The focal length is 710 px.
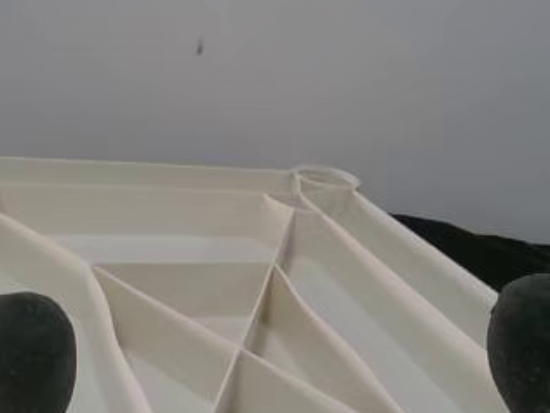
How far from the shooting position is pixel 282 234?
0.46m

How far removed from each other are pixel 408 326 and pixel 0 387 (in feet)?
1.02

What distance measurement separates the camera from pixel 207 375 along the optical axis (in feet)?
0.93

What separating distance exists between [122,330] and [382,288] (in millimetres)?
155

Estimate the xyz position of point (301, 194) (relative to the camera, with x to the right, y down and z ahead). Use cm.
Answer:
(1.9, -0.8, 51.0)

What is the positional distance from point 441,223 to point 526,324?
0.52 m

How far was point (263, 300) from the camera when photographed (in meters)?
0.35

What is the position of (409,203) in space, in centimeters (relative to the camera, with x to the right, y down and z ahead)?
(11.4, -0.2, 60.8)

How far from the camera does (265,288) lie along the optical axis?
359 mm

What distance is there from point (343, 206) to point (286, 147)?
90 millimetres

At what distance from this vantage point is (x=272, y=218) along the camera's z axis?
475 millimetres

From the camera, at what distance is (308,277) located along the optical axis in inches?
16.64

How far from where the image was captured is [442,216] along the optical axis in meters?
0.61

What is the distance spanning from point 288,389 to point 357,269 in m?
0.15

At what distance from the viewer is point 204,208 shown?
0.47 meters

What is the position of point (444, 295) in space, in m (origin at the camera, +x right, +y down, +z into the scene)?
(0.096, 0.051, 0.405)

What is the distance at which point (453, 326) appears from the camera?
0.35 meters
